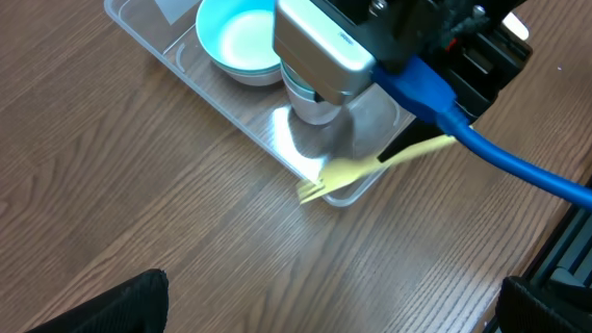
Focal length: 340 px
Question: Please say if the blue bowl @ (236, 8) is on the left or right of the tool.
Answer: Left, I think.

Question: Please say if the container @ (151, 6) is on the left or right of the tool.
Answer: Left, I think.

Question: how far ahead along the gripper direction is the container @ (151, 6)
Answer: 0.336 metres more.

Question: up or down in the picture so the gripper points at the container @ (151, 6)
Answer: It's up.

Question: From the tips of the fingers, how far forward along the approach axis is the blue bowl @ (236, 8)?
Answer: 0.376 metres or so.

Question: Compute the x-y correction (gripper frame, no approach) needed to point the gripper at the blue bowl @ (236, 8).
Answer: It's 0.117 metres to the left and 0.065 metres up in the gripper's frame.

